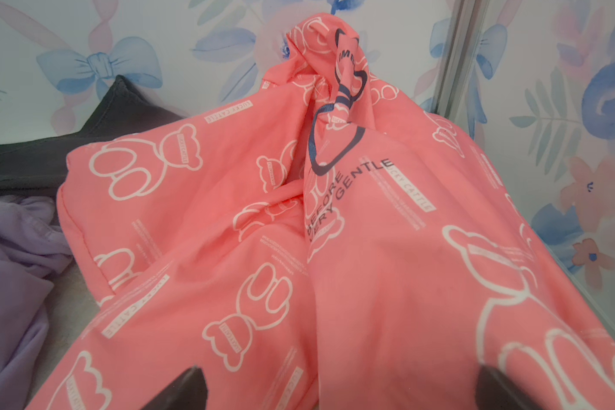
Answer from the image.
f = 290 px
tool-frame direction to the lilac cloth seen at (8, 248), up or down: down
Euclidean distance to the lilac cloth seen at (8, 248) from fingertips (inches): 11.2
